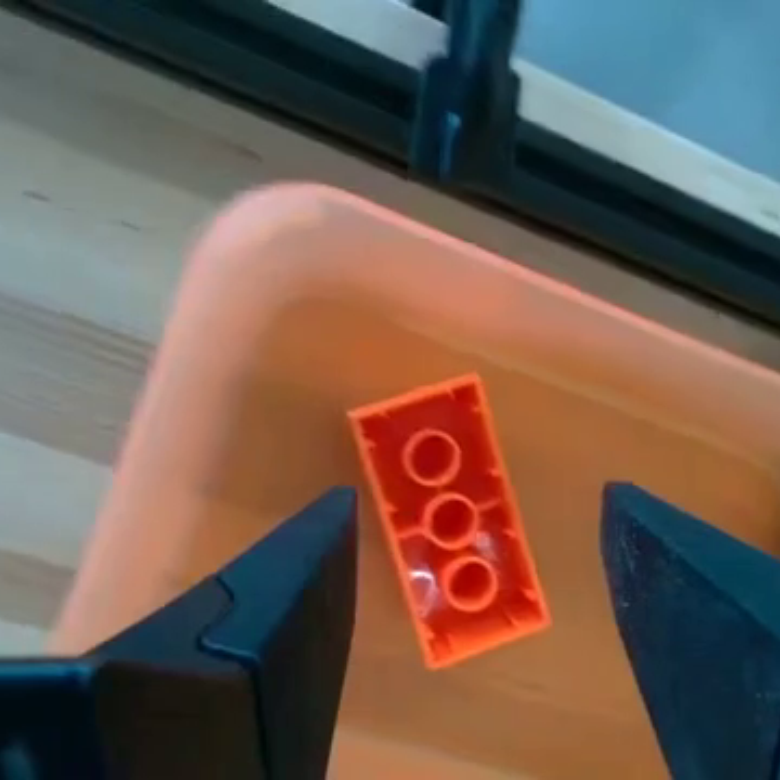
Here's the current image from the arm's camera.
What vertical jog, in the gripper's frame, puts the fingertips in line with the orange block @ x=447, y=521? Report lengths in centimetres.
down 3.5

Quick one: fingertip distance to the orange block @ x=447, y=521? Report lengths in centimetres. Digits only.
6.5

